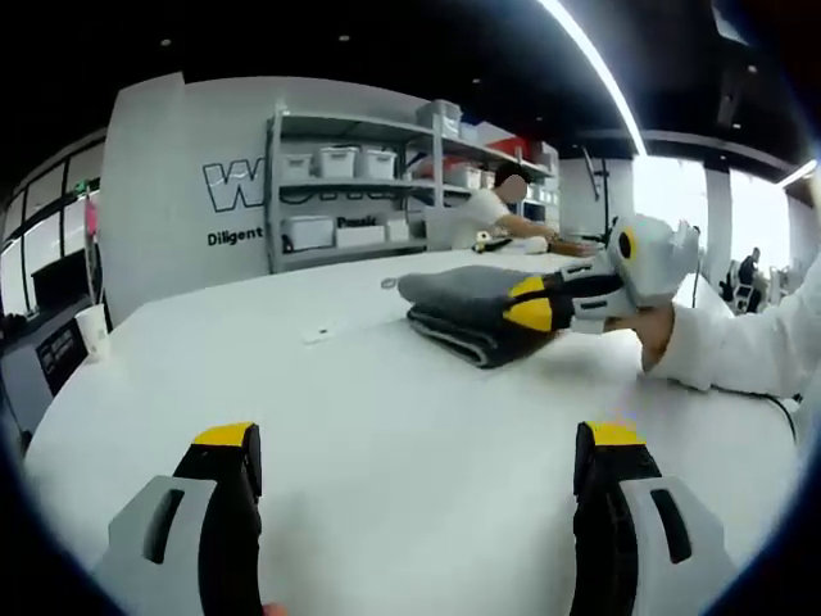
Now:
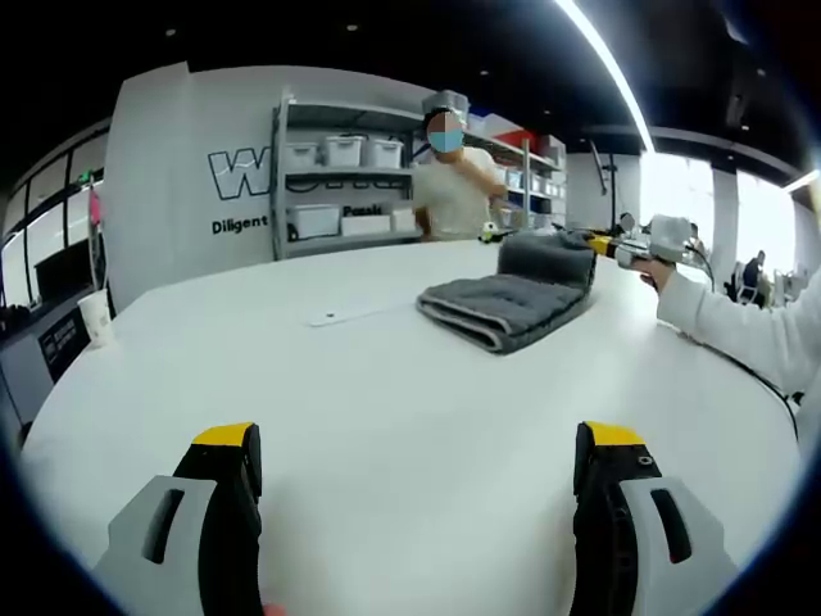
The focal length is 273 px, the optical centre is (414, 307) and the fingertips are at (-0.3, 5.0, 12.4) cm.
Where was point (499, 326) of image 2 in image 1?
[486, 341]
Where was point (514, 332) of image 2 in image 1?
[500, 347]
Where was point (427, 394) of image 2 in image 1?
[416, 411]
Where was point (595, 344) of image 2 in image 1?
[584, 359]
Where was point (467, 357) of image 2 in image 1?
[457, 373]
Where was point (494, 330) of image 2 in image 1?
[482, 345]
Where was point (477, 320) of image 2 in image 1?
[465, 335]
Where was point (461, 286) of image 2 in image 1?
[451, 300]
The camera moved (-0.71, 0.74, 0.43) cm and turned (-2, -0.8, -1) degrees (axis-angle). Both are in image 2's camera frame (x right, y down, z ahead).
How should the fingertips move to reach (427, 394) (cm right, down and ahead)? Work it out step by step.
Same point in image 1: (416, 411)
Lens distortion: small
Corrected for the turn = (416, 411) rotated by (2, 0.8, 1) degrees = (418, 400)
Parallax in x = 418 - 427 = -9 px, too small to triangulate
Depth ~ 19.7 cm
Right of the camera ~ 1.0 cm
Down from the camera ~ 6.5 cm
Offset = (right, down, depth) - fingertips = (1.0, 6.5, 19.7) - (-0.3, 5.0, 12.4) = (1.3, 1.5, 7.3) cm
Would closing now pinch that exact spot? no
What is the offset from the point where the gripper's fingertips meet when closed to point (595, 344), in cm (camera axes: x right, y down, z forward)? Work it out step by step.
Same point in image 1: (584, 359)
Lens distortion: too large to triangulate
Depth ~ 25.7 cm
Right of the camera ~ 20.5 cm
Down from the camera ~ 4.2 cm
Offset = (right, down, depth) - fingertips = (20.5, 4.2, 25.7) - (-0.3, 5.0, 12.4) = (20.8, -0.8, 13.3) cm
Would closing now pinch that exact spot? no
